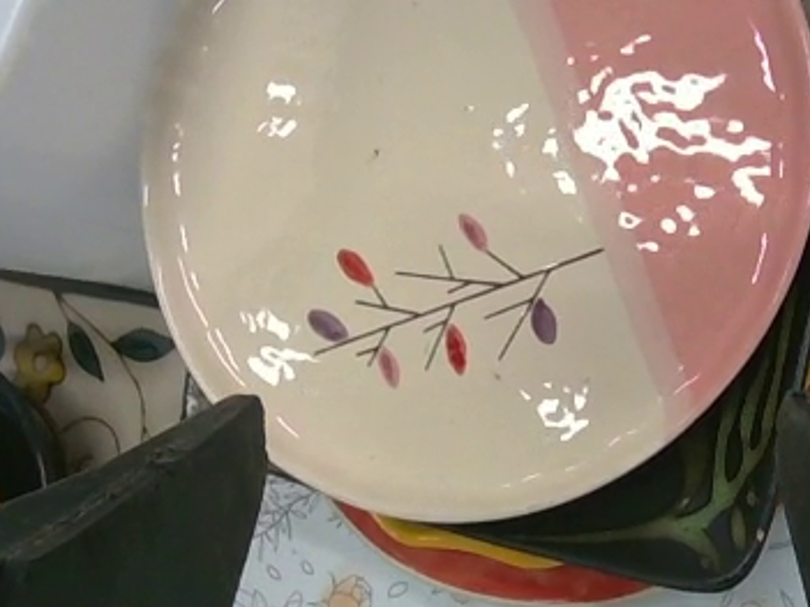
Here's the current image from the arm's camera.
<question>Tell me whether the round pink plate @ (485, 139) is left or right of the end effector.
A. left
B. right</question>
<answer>A.</answer>
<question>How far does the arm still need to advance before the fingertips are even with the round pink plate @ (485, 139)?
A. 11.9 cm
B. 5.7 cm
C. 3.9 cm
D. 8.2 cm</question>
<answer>A.</answer>
